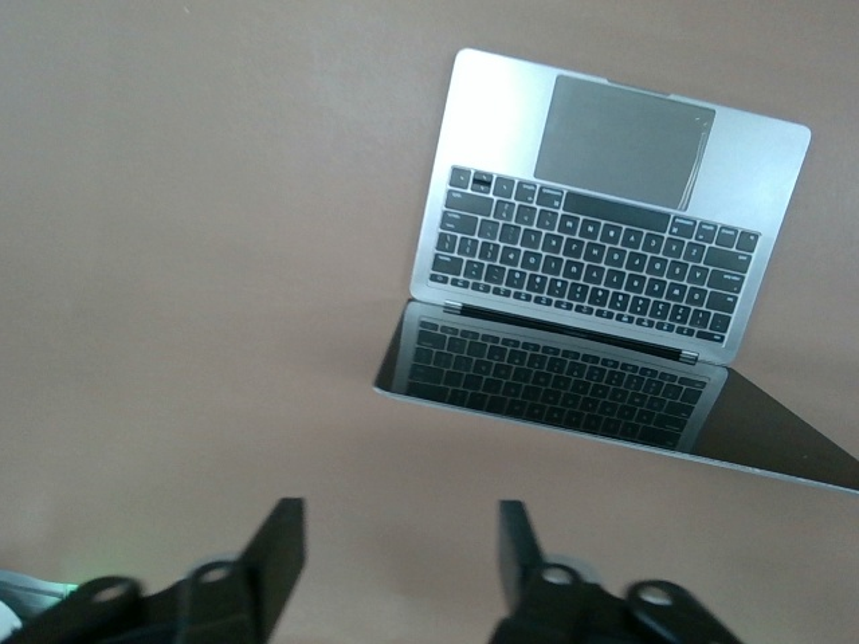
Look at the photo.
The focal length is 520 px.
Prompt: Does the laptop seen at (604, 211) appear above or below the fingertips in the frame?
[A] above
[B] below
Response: [A] above

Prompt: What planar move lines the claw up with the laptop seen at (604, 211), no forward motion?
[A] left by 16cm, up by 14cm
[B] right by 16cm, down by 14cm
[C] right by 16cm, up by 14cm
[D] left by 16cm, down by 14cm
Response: [C] right by 16cm, up by 14cm

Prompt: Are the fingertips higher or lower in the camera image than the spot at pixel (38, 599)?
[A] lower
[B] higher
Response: [B] higher

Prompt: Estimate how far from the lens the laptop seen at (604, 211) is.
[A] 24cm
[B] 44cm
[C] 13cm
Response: [B] 44cm

